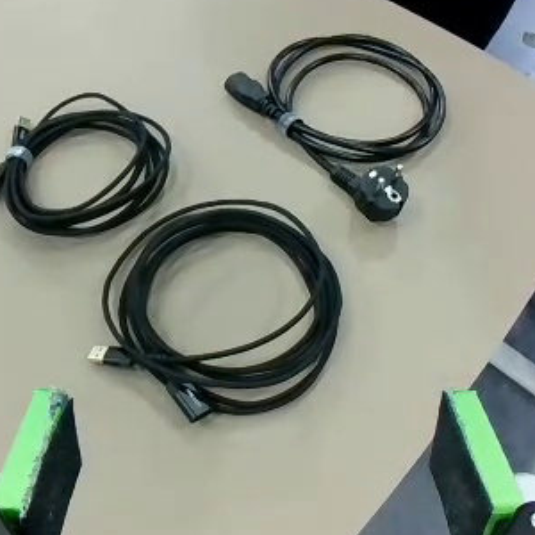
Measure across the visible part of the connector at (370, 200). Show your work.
Actual span ≈ 3.7 cm
Endpoints: (370, 170), (370, 220)
Apparent span = 220 - 170 = 50 px
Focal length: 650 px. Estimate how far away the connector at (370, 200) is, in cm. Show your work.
Depth = focal length × actual span / apparent span = 650 × 3.7 / 50 = 48.1 cm
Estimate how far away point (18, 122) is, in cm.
53.7
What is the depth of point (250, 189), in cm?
50.3
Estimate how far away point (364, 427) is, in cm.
40.3
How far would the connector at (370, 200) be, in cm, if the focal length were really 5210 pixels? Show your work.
Depth = focal length × actual span / apparent span = 5210 × 3.7 / 50 = 385.5 cm
